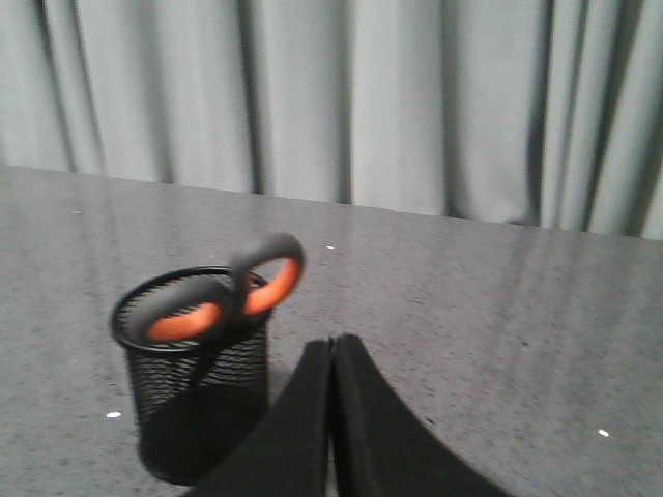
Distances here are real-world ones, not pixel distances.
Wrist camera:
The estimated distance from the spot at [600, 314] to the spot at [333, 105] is 41.8cm.
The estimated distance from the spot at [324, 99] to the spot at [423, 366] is 41.8cm.
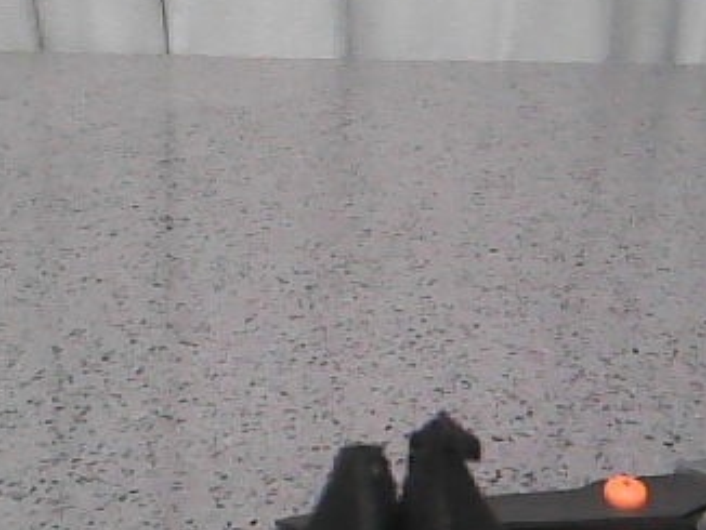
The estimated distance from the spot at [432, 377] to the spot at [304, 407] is 4.0cm.
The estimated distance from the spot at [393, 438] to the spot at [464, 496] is 18.4cm.
